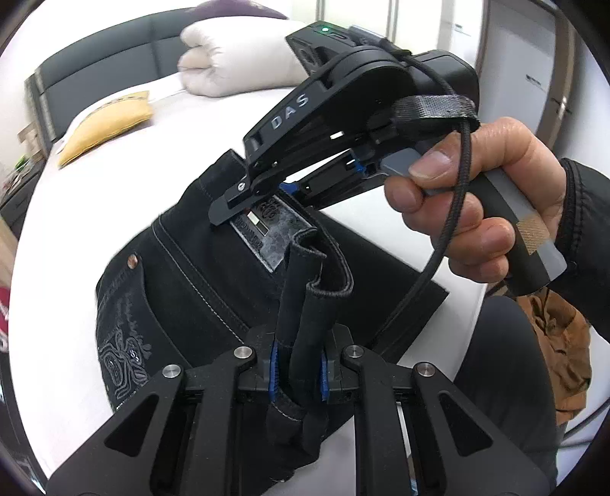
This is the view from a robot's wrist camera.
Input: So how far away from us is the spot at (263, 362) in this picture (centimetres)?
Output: 7.3 centimetres
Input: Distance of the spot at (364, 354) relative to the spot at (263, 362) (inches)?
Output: 1.4 inches
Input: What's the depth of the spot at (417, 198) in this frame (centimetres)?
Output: 10.3 centimetres
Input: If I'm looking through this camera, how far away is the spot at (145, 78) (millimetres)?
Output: 974 millimetres
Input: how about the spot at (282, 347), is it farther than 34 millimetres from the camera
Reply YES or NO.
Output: YES
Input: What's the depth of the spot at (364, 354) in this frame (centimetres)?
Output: 7.4 centimetres
